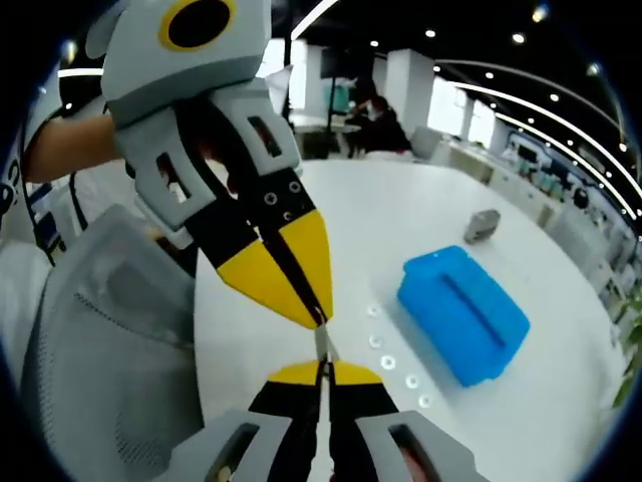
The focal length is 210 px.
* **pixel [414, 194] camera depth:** 539 millimeters.
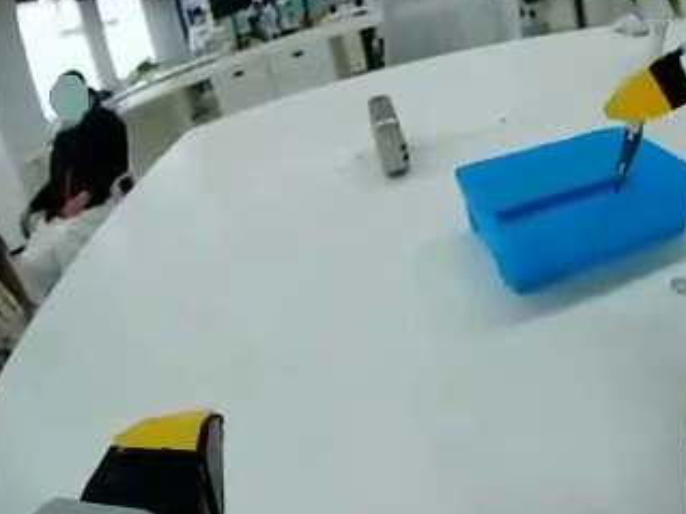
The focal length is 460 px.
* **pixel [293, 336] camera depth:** 347 millimeters.
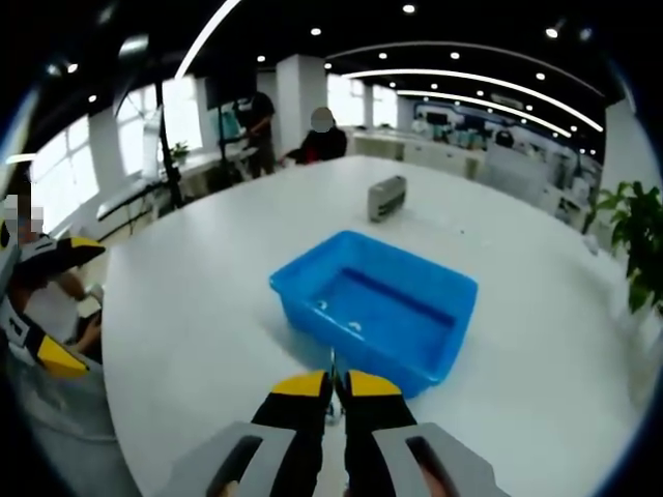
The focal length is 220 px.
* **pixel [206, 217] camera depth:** 467 millimeters.
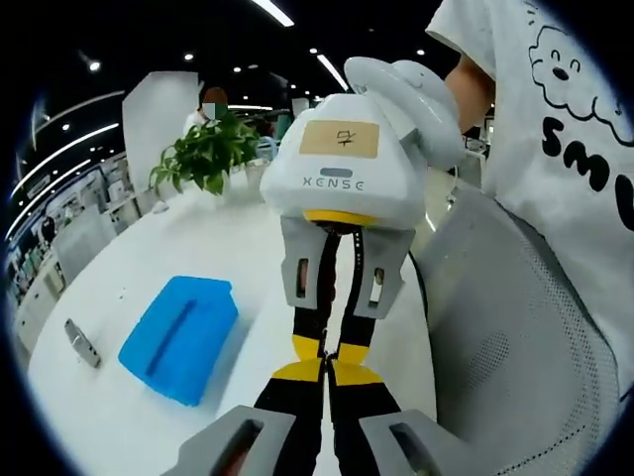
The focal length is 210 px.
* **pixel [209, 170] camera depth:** 528 millimeters.
